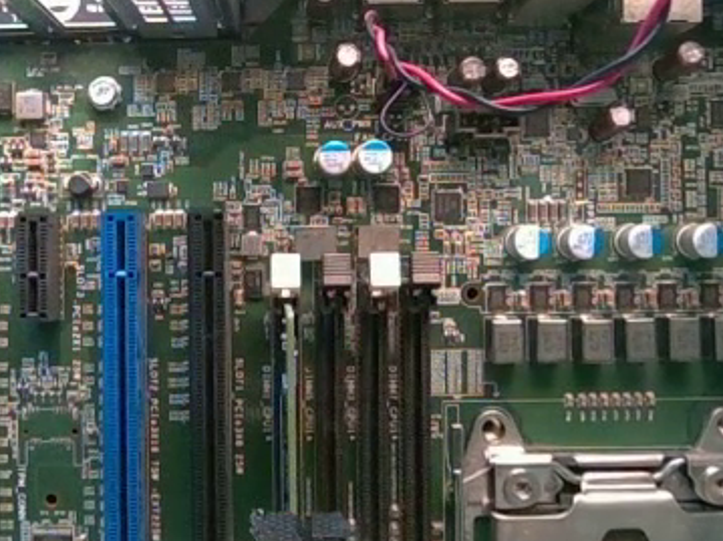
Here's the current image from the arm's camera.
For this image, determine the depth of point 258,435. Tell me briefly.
19.5 centimetres, roughly.

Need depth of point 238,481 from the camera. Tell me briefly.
Maybe 19.5 centimetres.

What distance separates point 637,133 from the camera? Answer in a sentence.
I'd say 20.2 centimetres.

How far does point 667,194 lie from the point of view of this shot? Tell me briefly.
About 20.4 centimetres from the camera.

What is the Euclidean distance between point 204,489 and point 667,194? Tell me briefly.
approx 13.4 centimetres

